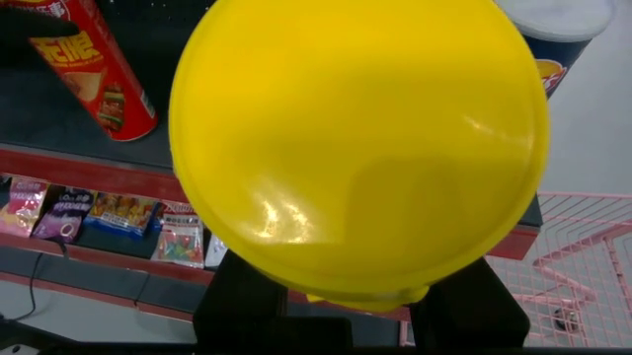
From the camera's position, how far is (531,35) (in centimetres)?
18.2

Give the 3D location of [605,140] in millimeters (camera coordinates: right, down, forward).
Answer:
(1332, -193, 1514)

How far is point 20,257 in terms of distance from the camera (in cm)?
119.8

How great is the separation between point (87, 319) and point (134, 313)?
162 millimetres

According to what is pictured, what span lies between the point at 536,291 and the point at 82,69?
129.6 cm

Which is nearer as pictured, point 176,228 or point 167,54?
point 167,54

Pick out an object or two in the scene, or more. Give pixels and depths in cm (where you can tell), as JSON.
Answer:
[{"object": "cart", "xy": [592, 266]}, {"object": "shelf", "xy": [80, 128], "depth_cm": 44.0}, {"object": "red can", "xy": [99, 68], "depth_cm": 34.0}, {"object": "blue can", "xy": [553, 35], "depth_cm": 17.7}]

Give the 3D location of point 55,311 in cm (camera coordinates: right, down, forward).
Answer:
(-90.9, 45.2, 116.4)

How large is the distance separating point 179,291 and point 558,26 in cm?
121.5

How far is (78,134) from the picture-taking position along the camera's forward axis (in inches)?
17.11

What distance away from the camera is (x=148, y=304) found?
3.648 ft

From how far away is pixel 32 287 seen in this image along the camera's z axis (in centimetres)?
118.9

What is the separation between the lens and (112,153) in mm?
414

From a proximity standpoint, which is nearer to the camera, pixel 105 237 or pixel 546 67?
pixel 546 67

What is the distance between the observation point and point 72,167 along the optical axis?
16.37 inches

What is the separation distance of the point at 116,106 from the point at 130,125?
3.2cm

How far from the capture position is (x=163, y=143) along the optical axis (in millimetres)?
419
